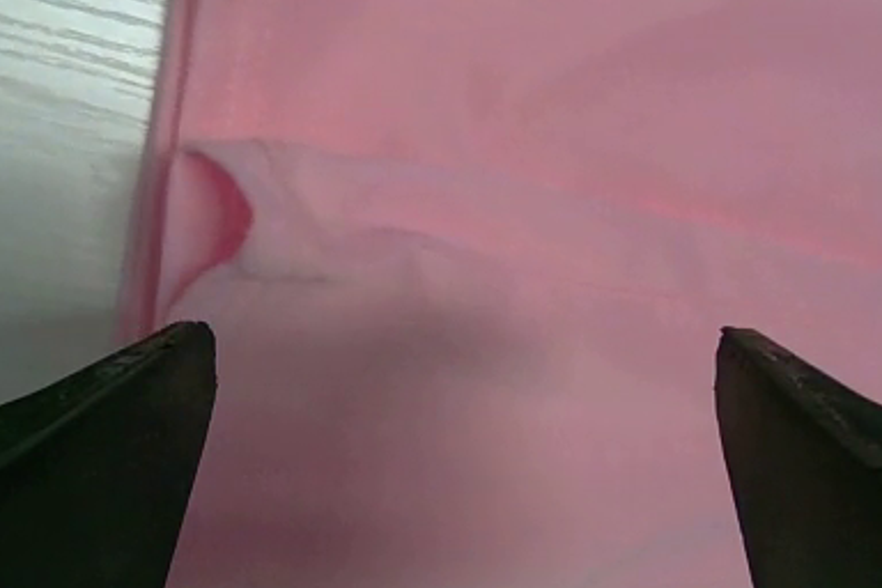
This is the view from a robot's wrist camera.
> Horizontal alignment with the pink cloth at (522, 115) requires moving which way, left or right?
right
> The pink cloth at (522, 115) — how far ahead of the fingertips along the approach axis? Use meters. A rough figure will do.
0.09
